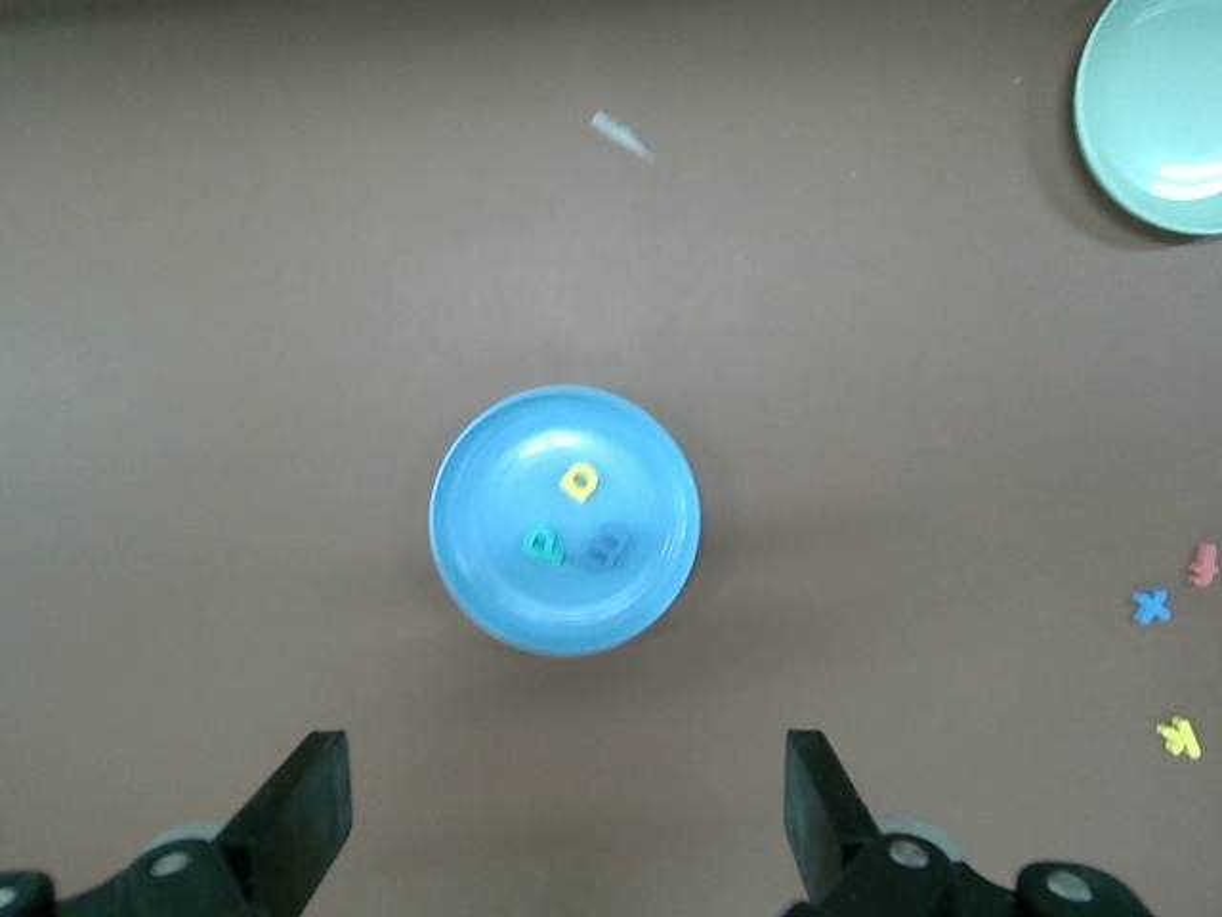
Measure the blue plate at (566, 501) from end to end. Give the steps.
Actual size ~ 19.7 cm
Endpoints: (430, 520), (699, 520)
Size in pixels = 699 - 430 = 269 px
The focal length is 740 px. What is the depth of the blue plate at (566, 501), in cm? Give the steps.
Depth = focal length * actual size / size in pixels = 740 * 19.7 / 269 = 54.2 cm
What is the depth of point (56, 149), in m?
0.54
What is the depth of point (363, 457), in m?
0.56
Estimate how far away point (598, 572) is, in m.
0.56
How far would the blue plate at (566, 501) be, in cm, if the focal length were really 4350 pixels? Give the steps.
Depth = focal length * actual size / size in pixels = 4350 * 19.7 / 269 = 318.6 cm
